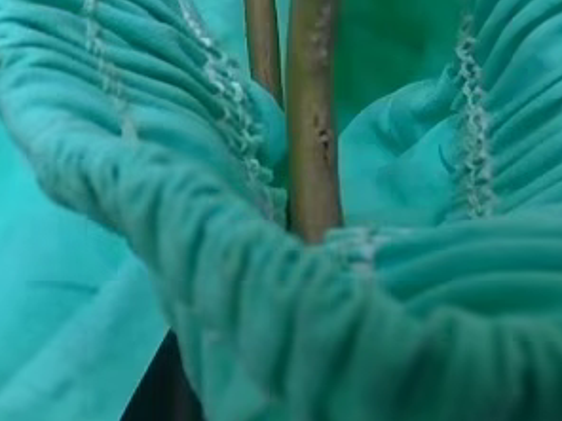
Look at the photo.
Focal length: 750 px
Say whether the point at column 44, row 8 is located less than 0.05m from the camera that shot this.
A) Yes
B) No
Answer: B)
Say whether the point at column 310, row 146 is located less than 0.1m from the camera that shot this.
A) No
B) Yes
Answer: B)
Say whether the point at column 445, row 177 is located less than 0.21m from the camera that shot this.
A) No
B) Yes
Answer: B)
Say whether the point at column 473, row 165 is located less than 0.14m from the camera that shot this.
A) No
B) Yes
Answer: B)
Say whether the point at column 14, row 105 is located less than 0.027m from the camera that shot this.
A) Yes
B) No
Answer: B)
